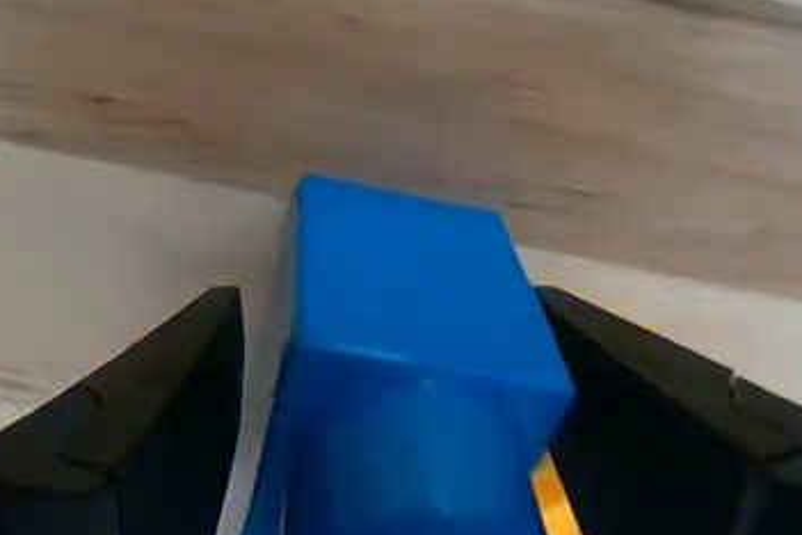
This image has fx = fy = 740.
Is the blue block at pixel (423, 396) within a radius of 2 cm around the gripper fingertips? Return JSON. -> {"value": false}
